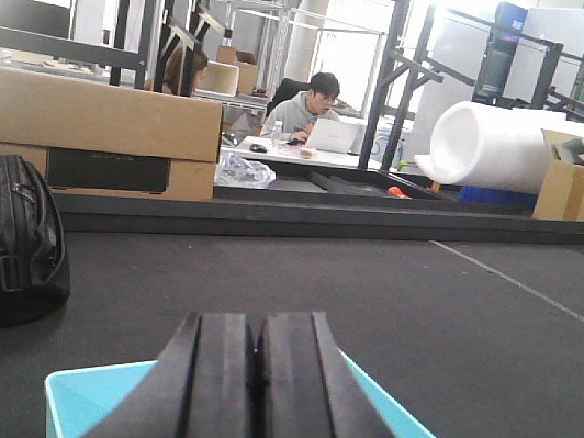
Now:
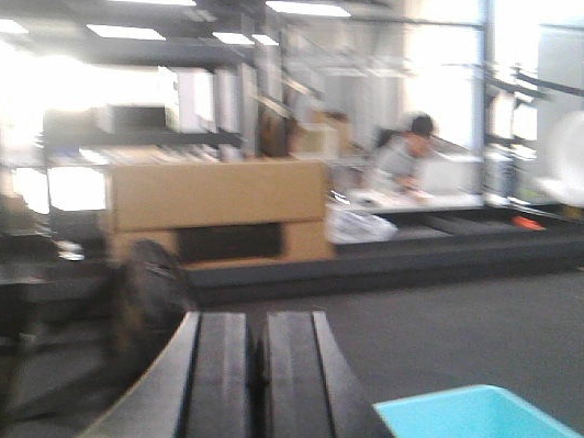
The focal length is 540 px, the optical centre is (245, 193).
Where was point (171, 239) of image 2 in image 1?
[42, 158]
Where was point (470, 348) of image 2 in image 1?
[321, 302]
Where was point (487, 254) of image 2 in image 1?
[355, 217]
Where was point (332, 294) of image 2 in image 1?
[204, 236]
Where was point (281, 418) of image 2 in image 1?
on the gripper
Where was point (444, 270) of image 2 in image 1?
[313, 226]
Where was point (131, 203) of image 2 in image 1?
[3, 110]
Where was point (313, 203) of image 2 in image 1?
[201, 143]
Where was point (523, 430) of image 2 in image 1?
hidden
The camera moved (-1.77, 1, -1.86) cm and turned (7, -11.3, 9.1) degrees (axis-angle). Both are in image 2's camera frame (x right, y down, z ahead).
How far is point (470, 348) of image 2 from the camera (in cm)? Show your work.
Same point in image 1: (321, 302)
Lens distortion: small
With the camera's turn undone = (321, 302) rotated by (-7, 11.3, -9.1) degrees = (462, 357)
Disparity in y = 357 − 348 = 9 px, too small to triangulate
Estimated depth ≈ 86.7 cm
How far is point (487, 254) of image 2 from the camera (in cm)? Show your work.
Same point in image 1: (355, 217)
Lens distortion: small
With the camera's turn undone = (355, 217) rotated by (-7, 11.3, -9.1) degrees = (482, 259)
Disparity in x = 482 − 487 = -5 px, too small to triangulate
Estimated depth ≈ 123.7 cm
